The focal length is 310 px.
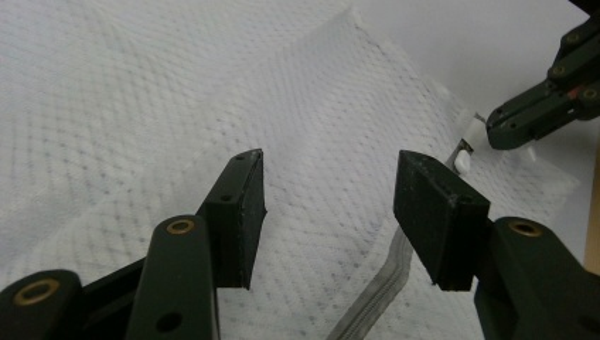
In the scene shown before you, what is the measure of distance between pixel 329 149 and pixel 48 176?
13.4 cm

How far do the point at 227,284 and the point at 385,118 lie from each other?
0.511ft

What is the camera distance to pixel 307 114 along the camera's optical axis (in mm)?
185

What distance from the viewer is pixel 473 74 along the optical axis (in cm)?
24.5

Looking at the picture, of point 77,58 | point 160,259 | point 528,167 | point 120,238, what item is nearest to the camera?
point 160,259

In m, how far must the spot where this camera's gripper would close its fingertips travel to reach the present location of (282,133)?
0.069

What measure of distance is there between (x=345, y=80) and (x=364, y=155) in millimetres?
56

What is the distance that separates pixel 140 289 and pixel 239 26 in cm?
18.5

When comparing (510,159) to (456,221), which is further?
(510,159)

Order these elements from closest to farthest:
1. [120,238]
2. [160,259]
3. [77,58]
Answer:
1. [160,259]
2. [120,238]
3. [77,58]

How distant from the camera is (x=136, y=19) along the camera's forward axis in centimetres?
17.9

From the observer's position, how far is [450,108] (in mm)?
219

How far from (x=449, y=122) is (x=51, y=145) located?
229 mm

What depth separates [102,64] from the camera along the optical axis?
162 millimetres

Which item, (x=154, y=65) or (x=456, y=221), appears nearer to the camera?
(x=456, y=221)

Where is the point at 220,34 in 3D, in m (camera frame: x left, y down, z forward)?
(0.050, -0.085, 0.192)

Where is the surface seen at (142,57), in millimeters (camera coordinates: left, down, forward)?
(88, -63, 170)

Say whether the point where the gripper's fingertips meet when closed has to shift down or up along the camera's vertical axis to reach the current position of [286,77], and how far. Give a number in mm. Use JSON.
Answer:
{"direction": "up", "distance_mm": 60}

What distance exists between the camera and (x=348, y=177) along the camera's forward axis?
0.174 m

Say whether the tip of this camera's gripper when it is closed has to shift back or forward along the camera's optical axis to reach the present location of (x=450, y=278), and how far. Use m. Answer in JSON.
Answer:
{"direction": "back", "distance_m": 0.033}

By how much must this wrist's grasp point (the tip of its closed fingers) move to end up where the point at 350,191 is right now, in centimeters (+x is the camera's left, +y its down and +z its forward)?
(-1.8, 1.0, 5.9)

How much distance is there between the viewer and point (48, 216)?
0.125 m

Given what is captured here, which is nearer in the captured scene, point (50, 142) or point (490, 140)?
point (50, 142)

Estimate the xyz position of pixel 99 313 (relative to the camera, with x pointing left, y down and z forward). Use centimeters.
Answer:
(4.1, 2.9, 6.2)

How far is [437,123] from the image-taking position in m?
0.209

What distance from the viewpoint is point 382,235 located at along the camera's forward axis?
0.164 meters

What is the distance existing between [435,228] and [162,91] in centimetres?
15.0
